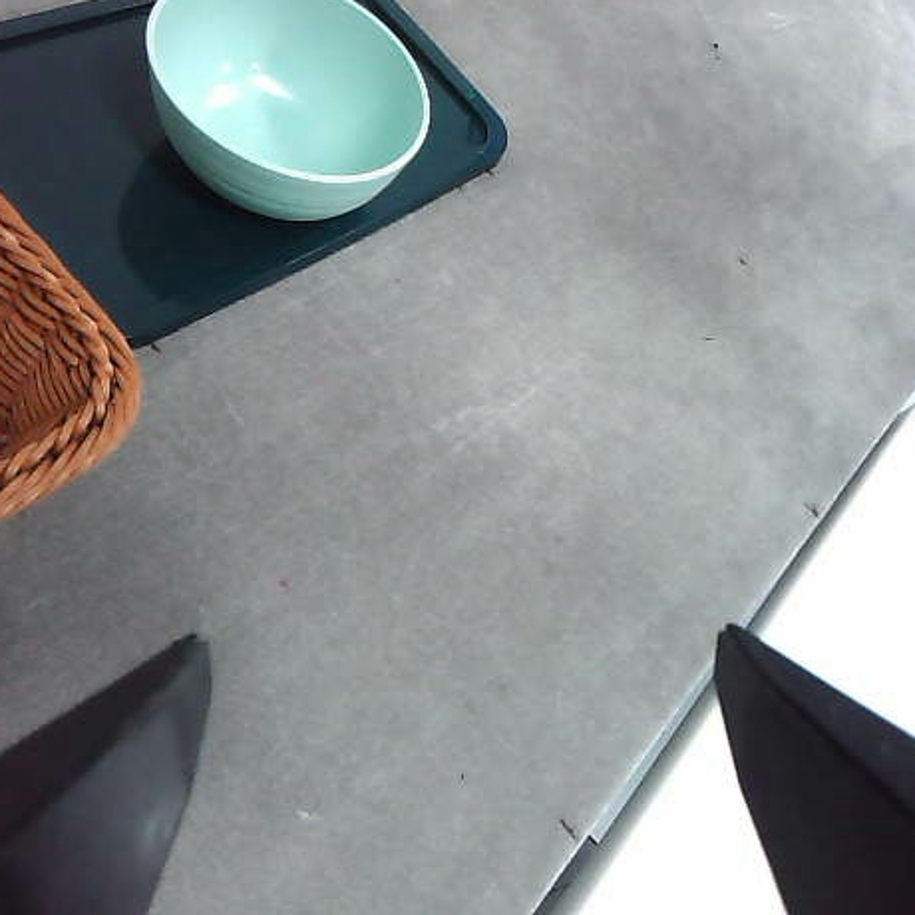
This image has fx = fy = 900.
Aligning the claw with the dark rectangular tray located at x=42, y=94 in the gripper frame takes 18.7 cm left and 7.3 cm up.
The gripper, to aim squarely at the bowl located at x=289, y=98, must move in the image up.
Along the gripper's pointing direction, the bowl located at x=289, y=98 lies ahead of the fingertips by 36.7 cm.
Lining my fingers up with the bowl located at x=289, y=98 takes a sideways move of 8.8 cm left.
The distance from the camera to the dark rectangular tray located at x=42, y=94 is 39.8 cm.
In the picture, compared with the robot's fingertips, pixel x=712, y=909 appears lower.
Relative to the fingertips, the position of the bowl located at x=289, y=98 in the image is higher.
